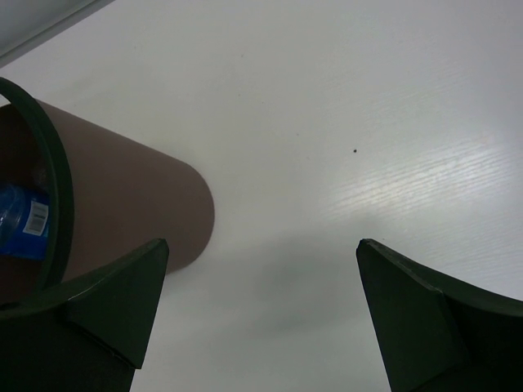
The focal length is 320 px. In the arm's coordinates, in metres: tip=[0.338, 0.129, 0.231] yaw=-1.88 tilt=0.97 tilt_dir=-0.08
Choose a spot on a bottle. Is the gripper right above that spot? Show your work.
Bottle: pixel (24, 208)
Going straight down, the gripper lands at: (328, 234)
Offset right in the picture ~ -0.245 m
Offset up in the picture ~ 0.026 m
Picture right, in the arm's axes = (cos(yaw), sin(yaw)) = (cos(-1.88), sin(-1.88)) = (-0.304, -0.953)
Picture up, in the arm's axes = (-sin(yaw), cos(yaw)) = (0.953, -0.304)
Move = offset right * picture right + offset up * picture up = -0.245 * (-0.304, -0.953) + 0.026 * (0.953, -0.304) = (0.099, 0.226) m
Target = tip + move = (0.338, 0.129) + (0.099, 0.226) = (0.437, 0.355) m
Length of the move = sqrt(0.099**2 + 0.226**2) = 0.247 m
Lined up (within 0.02 m)? 0.247 >= 0.02, so no
